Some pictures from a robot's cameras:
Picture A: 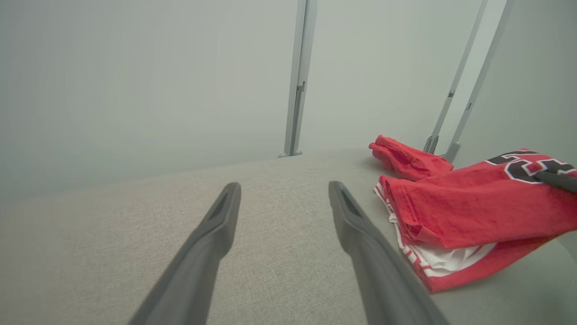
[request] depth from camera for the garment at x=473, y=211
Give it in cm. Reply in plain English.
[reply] I'd estimate 25.3 cm.
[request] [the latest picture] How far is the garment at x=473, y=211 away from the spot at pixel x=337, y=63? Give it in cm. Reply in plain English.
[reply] The distance is about 68.6 cm.
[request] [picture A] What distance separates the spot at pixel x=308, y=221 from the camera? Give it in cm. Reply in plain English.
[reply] About 29.3 cm from the camera.
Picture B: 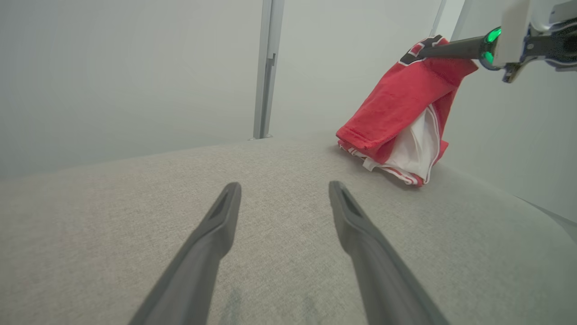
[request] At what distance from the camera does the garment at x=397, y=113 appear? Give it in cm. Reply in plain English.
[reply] Maybe 30.7 cm.
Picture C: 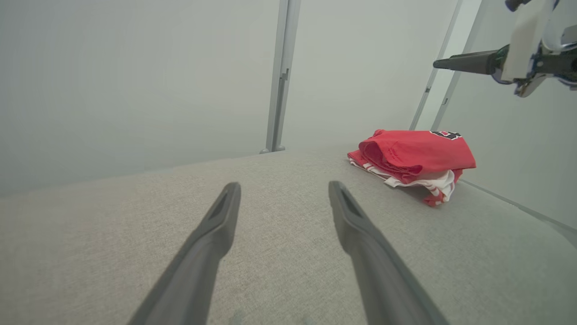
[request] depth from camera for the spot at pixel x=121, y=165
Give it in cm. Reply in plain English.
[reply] Maybe 50.5 cm.
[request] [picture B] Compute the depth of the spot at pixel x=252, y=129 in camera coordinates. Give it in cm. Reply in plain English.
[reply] Roughly 70.8 cm.
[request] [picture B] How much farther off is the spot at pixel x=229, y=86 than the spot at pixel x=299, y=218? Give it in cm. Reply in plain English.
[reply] Just about 39.1 cm.
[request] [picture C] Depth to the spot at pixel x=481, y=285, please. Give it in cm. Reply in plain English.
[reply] Close to 20.6 cm.
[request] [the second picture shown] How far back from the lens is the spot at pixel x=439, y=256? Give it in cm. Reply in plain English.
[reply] 20.0 cm.
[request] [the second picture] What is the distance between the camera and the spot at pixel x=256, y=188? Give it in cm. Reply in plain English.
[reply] The depth is 24.1 cm.
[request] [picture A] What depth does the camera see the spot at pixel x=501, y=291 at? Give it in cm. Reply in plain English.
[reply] Depth: 24.1 cm.
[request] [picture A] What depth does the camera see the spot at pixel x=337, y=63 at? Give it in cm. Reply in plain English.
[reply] Roughly 78.1 cm.
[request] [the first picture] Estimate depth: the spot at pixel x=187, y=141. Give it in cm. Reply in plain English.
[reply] Somewhere near 63.1 cm.
